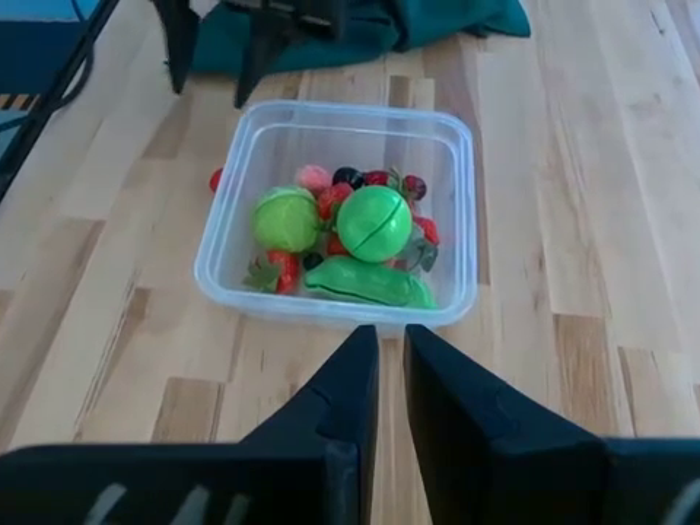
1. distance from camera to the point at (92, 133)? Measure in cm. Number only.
43.1
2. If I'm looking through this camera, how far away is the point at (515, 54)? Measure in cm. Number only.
49.1
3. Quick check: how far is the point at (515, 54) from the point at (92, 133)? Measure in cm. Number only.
42.2
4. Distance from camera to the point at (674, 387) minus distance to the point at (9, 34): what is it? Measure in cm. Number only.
-18.3
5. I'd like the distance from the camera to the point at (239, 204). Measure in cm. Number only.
33.3
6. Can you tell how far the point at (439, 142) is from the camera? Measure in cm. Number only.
37.3
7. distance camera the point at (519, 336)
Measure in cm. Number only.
33.4
